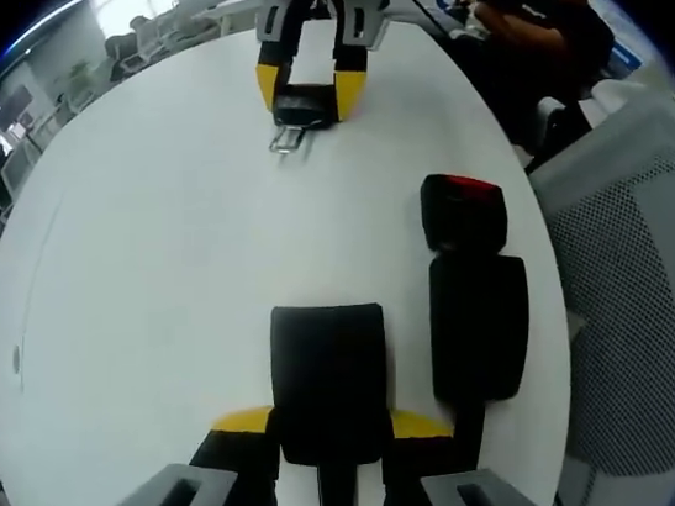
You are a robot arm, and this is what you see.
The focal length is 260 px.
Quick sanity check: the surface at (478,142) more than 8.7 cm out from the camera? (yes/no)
yes
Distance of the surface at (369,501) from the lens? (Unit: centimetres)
9.2 cm
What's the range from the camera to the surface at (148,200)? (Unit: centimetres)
17.6 cm
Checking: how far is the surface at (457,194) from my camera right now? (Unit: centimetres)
13.1 cm
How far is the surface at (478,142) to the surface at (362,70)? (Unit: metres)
0.118 m
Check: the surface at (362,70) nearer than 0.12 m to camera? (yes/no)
no
